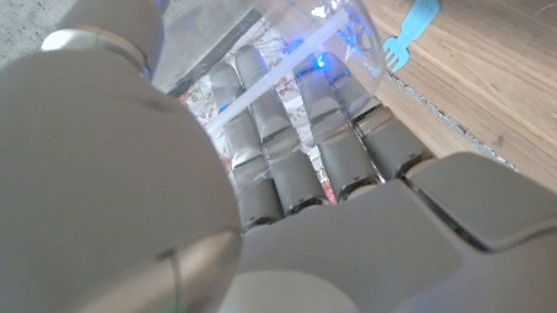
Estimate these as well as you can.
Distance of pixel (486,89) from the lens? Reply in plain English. 19.5 centimeters from the camera.
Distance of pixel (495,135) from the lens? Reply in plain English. 22.8 centimeters from the camera.
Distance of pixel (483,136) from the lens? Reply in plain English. 24.6 centimeters from the camera.
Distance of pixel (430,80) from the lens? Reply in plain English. 25.2 centimeters from the camera.
